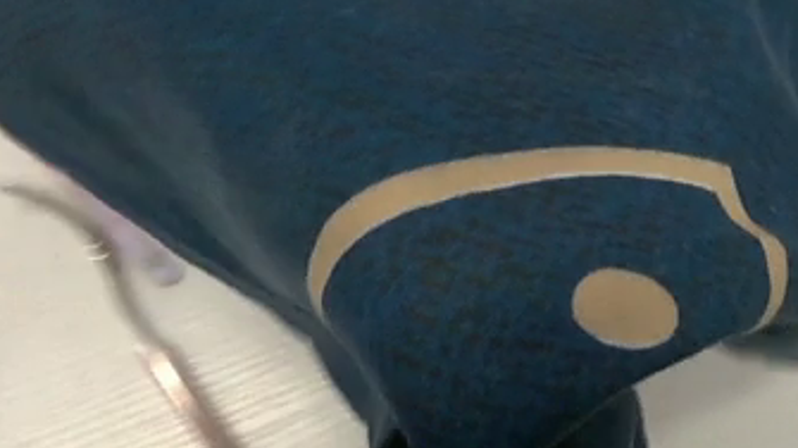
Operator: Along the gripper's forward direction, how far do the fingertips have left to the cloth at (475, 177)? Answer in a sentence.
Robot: The approach-axis offset between the TCP and the cloth at (475, 177) is 0.4 in.
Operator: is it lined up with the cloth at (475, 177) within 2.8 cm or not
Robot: no
